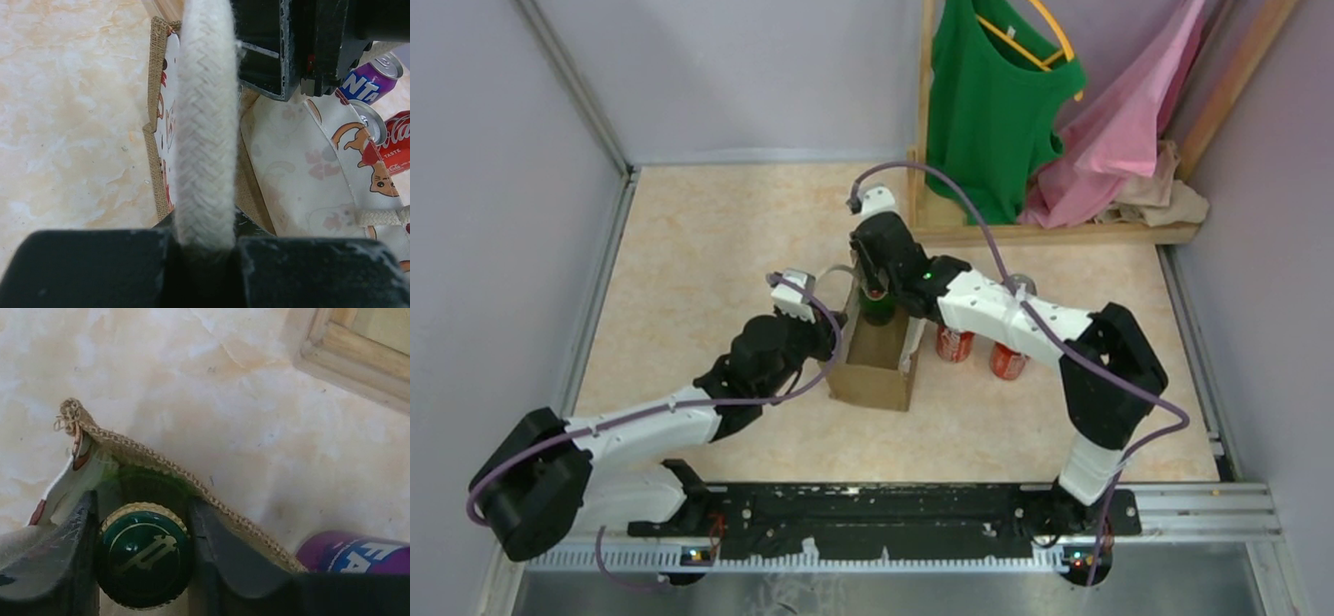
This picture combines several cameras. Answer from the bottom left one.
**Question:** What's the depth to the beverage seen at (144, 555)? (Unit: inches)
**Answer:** 4.5 inches

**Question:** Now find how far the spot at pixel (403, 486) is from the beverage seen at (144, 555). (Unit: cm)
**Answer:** 26.5 centimeters

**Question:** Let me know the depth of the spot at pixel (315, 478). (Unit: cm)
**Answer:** 31.0 centimeters

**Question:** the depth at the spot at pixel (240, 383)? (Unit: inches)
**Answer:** 12.1 inches

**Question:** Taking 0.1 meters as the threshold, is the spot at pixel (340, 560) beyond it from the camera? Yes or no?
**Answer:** yes

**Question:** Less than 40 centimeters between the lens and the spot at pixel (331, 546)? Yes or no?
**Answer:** yes

